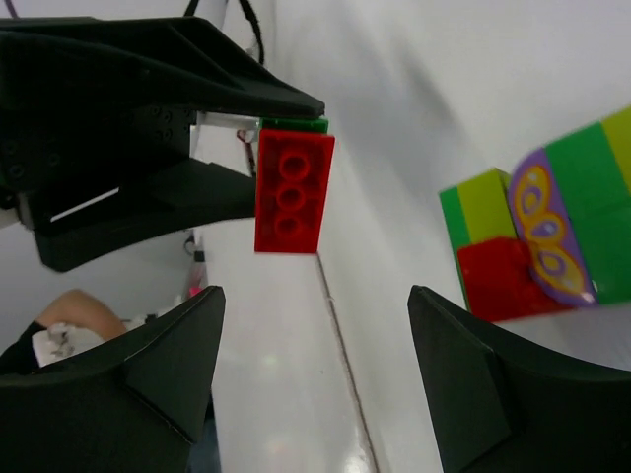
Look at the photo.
fingers to the yellow brick at (483, 192) forward along the gripper's axis - 4 centimetres
the yellow brick at (483, 192) horizontal side vs hand - right
